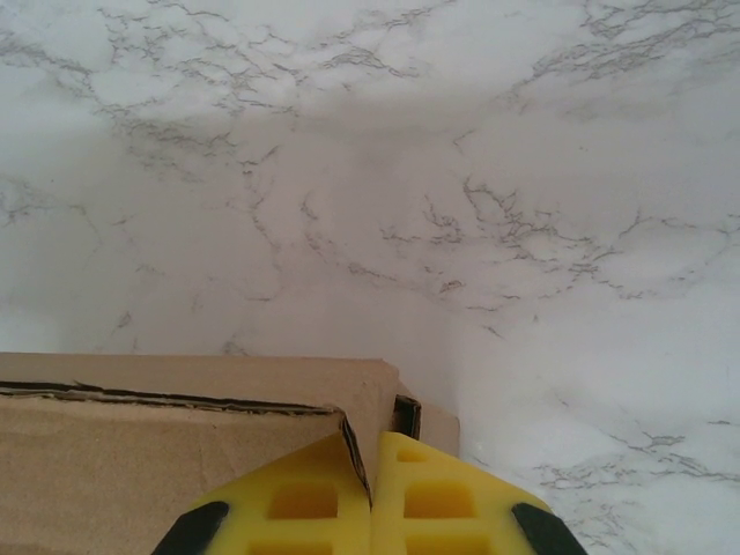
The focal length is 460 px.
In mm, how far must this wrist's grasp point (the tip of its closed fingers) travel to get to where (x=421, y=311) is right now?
173

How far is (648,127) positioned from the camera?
0.245 m

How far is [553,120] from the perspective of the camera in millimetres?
258

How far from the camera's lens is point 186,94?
1.072 ft

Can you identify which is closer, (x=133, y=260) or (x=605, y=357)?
(x=605, y=357)

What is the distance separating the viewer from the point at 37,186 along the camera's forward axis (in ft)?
1.153

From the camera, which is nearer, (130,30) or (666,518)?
(666,518)

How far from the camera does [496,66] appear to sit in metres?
0.271

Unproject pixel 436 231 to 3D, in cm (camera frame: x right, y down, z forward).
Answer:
(3.9, -2.9, 26.7)

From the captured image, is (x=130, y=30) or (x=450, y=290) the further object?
(x=130, y=30)

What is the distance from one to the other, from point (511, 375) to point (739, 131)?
0.566 feet

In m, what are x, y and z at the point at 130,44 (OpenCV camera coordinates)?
(-0.184, -0.182, 0.347)

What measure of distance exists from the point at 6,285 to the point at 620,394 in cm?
42.7

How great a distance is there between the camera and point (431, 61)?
282 mm

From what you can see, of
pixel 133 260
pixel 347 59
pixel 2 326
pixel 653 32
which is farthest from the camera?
pixel 2 326

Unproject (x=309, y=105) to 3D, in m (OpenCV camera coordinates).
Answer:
(-0.040, -0.116, 0.300)

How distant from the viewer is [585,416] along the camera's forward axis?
0.768 ft

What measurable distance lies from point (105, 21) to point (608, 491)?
0.471 meters

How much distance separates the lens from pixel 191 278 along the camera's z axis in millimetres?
305

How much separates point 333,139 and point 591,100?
153 mm

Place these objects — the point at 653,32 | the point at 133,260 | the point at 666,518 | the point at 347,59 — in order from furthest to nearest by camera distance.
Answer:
the point at 133,260
the point at 347,59
the point at 653,32
the point at 666,518

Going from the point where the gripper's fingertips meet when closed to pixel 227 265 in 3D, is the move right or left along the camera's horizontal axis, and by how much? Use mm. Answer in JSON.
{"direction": "left", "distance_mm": 94}

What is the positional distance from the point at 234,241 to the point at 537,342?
0.197 meters

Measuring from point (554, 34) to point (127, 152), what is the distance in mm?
299

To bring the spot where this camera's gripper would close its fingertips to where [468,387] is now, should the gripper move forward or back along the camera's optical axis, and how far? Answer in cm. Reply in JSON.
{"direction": "forward", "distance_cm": 15.8}

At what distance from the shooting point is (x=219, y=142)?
314 millimetres

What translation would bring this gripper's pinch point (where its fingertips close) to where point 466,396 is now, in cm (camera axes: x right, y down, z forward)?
(5.3, 2.7, 15.7)
